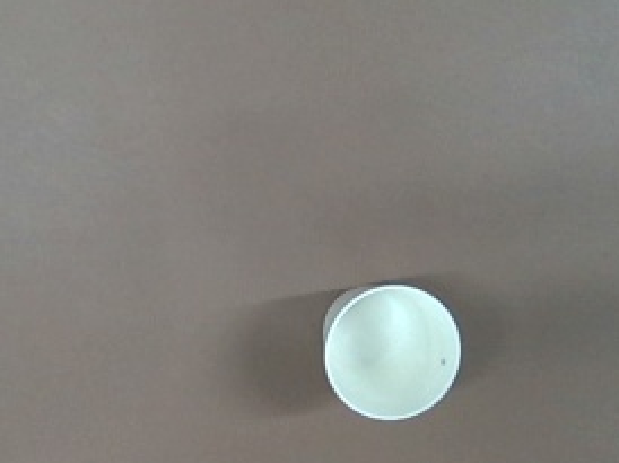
Q1. Before the grasp: does the cup fit within a 3 cm grip aperture?
A1. No.

